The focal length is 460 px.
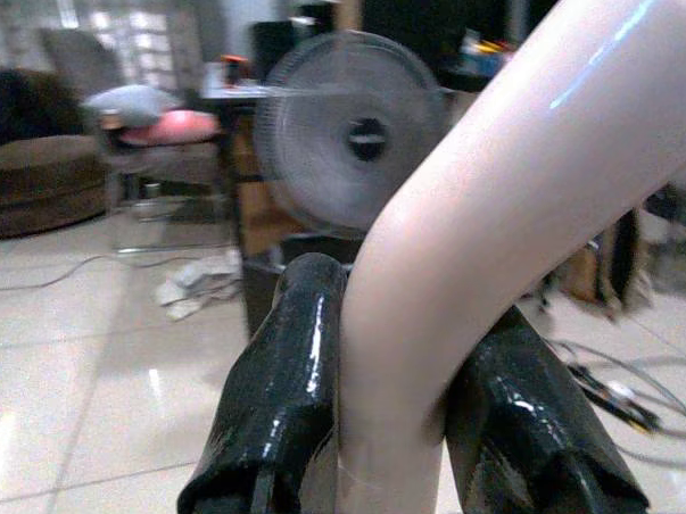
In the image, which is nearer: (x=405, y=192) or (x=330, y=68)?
(x=405, y=192)

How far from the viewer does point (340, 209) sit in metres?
0.988

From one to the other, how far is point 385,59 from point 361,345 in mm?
973

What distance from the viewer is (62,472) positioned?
950 mm

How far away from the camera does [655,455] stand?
3.160 ft

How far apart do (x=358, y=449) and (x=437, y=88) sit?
1.020 meters

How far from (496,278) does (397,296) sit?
0.013 meters

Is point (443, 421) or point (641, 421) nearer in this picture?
point (443, 421)

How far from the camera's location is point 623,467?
62mm

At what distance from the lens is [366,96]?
0.934 m

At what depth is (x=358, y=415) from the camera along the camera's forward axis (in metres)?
0.073

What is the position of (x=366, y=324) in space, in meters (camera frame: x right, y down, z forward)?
(0.004, 0.010, 0.067)

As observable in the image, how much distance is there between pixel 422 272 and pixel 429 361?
1.3cm

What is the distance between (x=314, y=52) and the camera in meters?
0.901

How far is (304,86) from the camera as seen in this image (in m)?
0.909

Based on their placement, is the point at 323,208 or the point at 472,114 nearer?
the point at 472,114

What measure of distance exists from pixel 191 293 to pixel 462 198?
148.2cm

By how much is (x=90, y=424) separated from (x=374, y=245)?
3.923ft

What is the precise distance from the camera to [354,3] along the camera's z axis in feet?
3.525

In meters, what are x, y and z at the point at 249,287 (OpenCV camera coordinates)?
(-0.224, 0.072, 1.117)

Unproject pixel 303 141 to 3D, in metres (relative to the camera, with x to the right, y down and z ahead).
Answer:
(-0.080, -0.233, 0.928)
